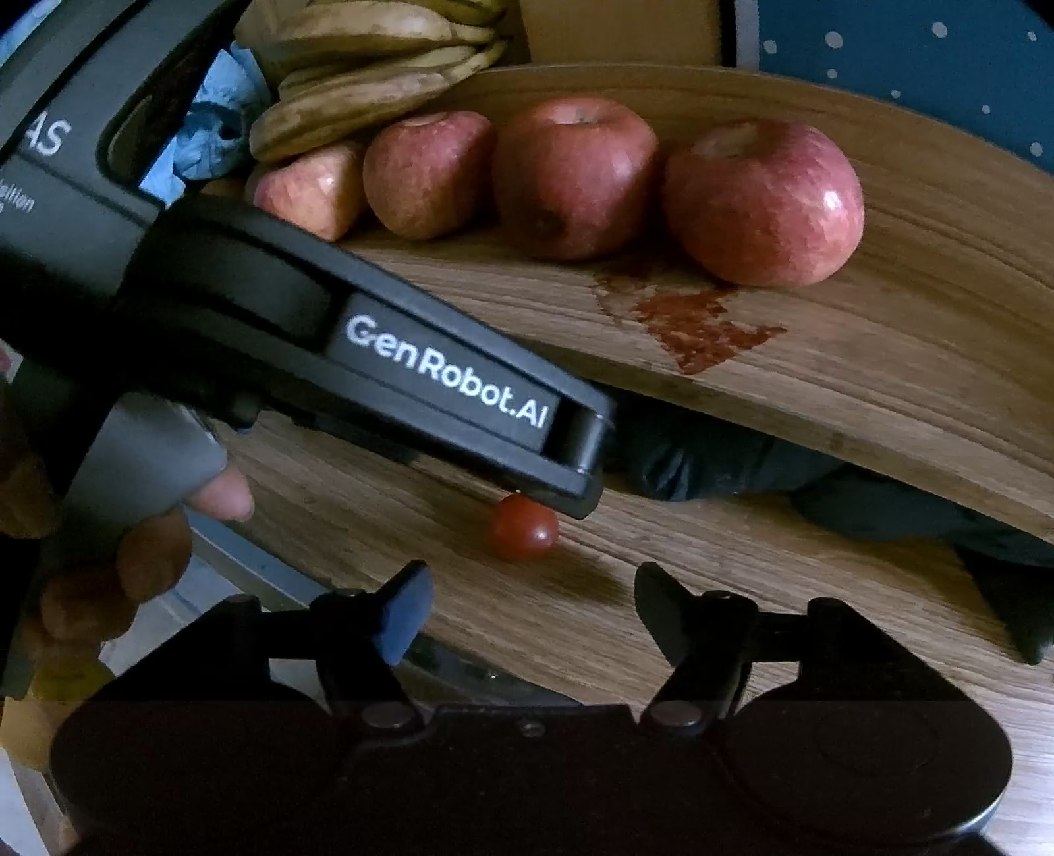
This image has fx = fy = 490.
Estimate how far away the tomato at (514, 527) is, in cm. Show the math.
True size ≈ 2.6 cm
Opposite edges: (491, 517), (555, 546)
Apparent size = √((555 - 491)² + (546 - 517)²) = 70 px
Depth = focal length · true size / apparent size = 490 · 2.6 / 70 = 18.2 cm
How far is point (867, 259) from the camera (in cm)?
15.5
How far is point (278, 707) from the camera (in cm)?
5.2
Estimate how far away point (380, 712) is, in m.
0.055
